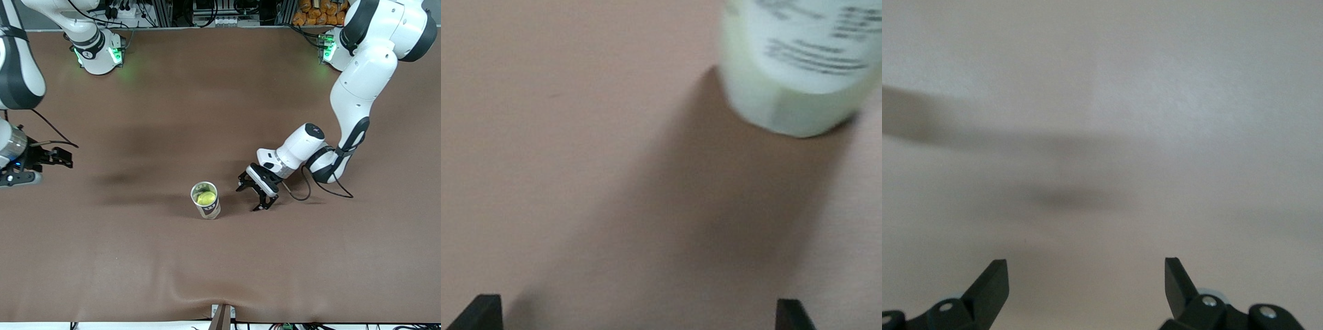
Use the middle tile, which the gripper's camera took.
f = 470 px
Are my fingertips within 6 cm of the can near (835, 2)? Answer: No.
